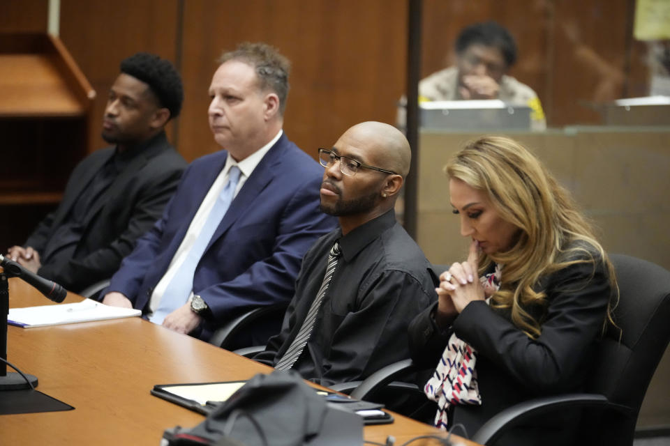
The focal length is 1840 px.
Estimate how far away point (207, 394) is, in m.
4.156
